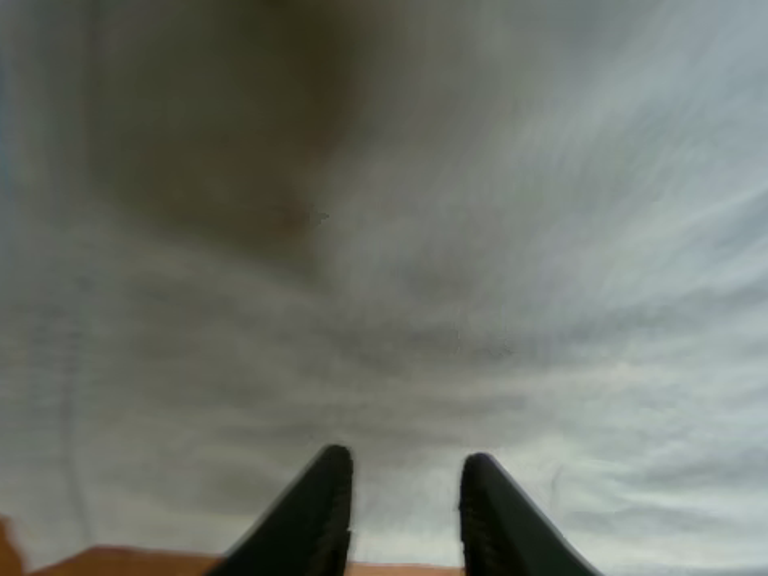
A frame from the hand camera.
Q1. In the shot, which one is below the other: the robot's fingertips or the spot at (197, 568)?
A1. the spot at (197, 568)

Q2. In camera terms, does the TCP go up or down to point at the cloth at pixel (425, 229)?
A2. up

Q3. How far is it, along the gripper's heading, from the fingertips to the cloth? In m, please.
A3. 0.039

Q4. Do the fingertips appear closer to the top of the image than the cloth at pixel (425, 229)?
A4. no

